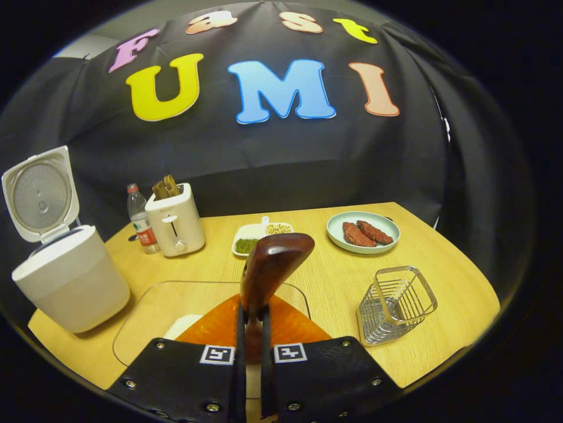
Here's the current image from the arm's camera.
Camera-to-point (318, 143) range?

593 millimetres.

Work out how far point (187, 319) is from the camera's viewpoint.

226 millimetres.

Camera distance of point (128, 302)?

242 millimetres.

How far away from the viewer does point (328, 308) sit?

263 millimetres.

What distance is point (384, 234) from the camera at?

423 millimetres.

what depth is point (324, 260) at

388 millimetres.

